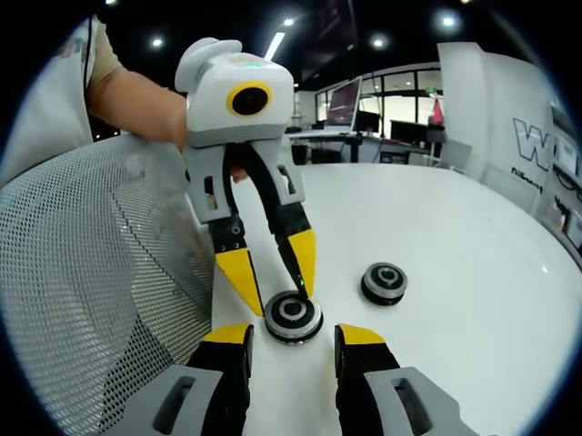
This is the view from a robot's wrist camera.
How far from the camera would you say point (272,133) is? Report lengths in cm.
I'd say 13.7 cm.
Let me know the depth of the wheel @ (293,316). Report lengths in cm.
The camera is 12.4 cm from the wheel @ (293,316).
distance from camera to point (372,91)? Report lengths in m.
Point (372,91) sits about 3.061 m away.
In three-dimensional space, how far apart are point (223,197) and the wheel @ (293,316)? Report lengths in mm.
It's about 94 mm.
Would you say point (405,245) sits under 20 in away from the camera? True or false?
true
